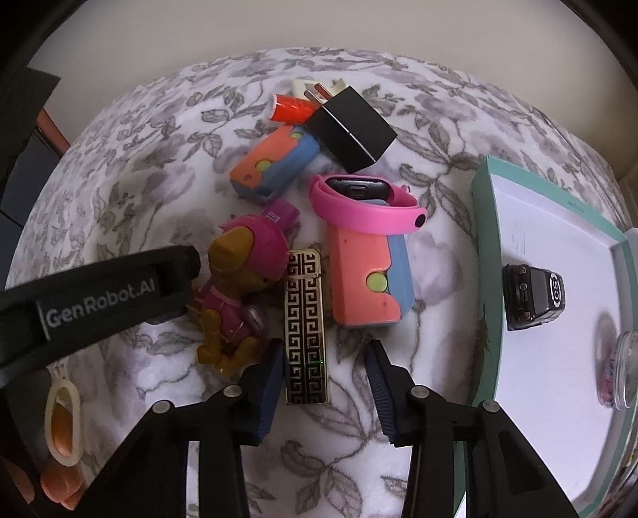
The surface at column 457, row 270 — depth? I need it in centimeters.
13.3 centimeters
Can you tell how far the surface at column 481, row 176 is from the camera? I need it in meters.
0.130 meters
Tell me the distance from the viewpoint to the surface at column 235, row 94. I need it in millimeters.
208 millimeters
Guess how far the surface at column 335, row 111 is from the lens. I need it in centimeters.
12.3 centimeters
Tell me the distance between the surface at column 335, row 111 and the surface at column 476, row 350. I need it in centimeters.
16.2 centimeters
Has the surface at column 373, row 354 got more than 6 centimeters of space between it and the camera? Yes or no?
yes
